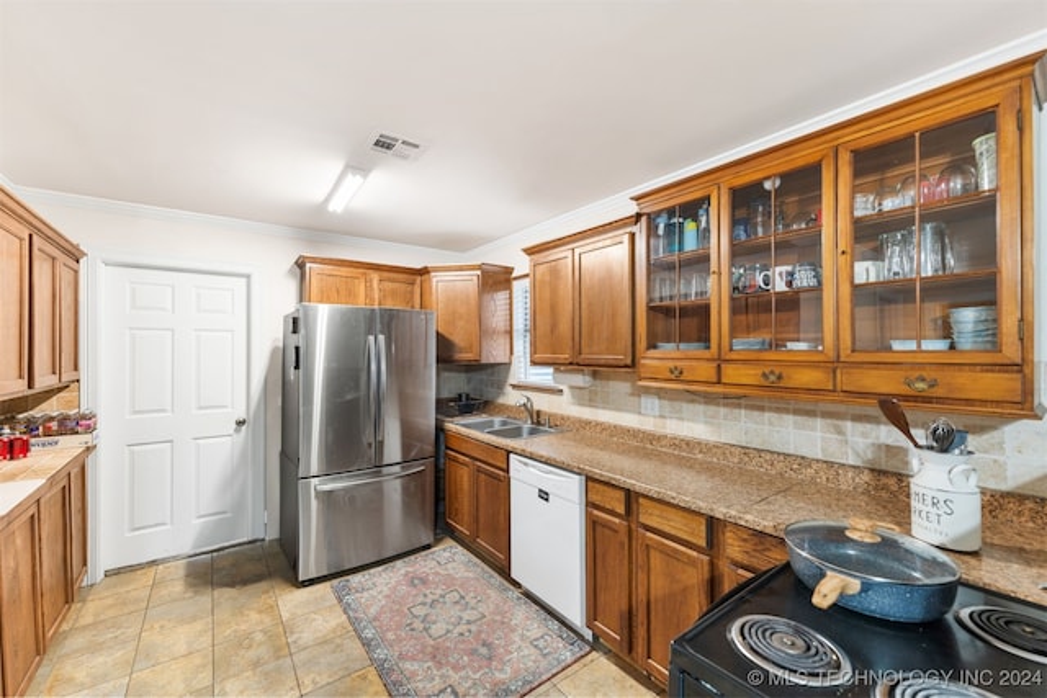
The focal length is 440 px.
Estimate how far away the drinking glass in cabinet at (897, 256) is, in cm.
156.9
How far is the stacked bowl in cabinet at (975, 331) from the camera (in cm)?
139.5
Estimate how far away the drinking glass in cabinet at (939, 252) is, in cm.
148.9
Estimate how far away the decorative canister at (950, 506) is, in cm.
132.8
